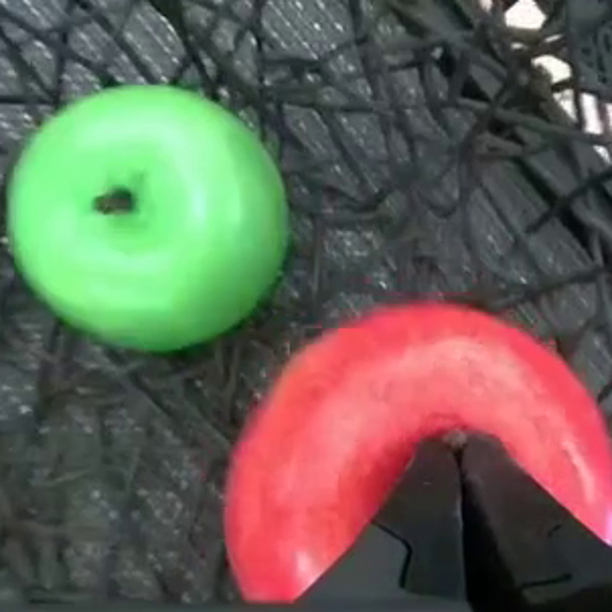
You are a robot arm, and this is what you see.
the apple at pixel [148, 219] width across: 3.0 inches
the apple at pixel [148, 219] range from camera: 7.0 inches
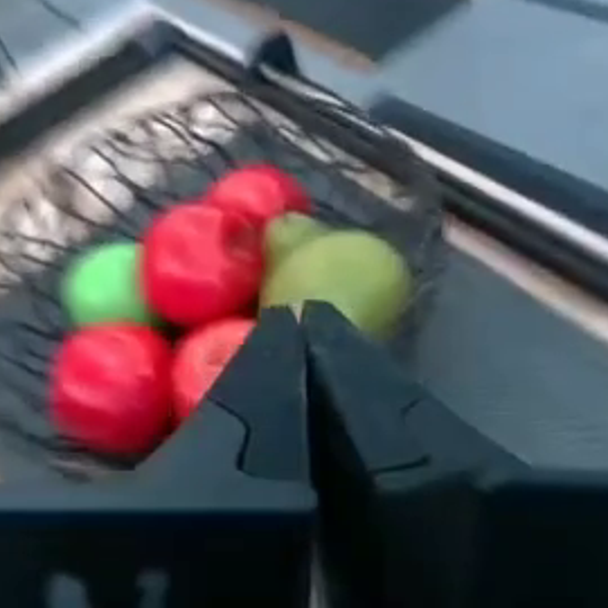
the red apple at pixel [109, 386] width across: 2.8 inches
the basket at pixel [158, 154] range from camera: 28.3 inches
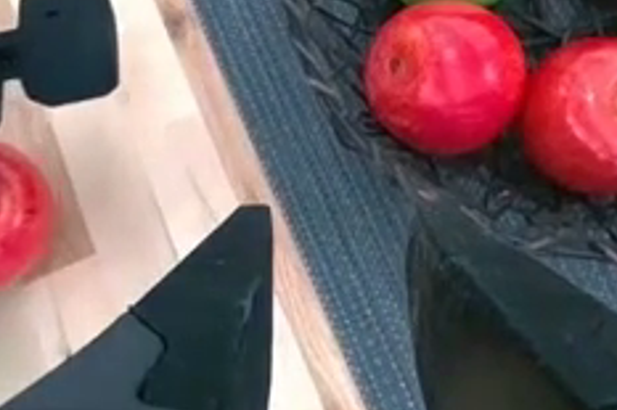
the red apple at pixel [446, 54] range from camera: 17.0 inches
